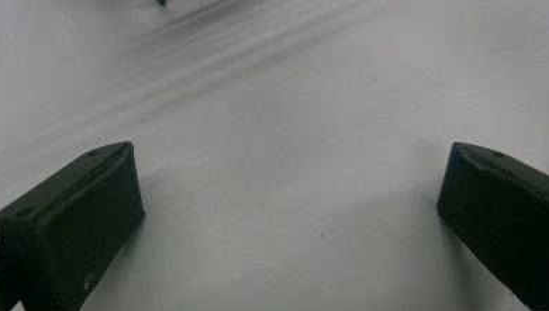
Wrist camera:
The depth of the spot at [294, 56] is one hundred twenty-four millimetres.
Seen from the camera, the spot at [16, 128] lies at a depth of one hundred ten millimetres.
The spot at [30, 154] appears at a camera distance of one hundred six millimetres.
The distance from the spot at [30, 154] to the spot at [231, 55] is eighty-two millimetres.
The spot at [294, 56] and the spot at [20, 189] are one hundred nine millimetres apart.
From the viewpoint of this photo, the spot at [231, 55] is one hundred twenty-three millimetres away.
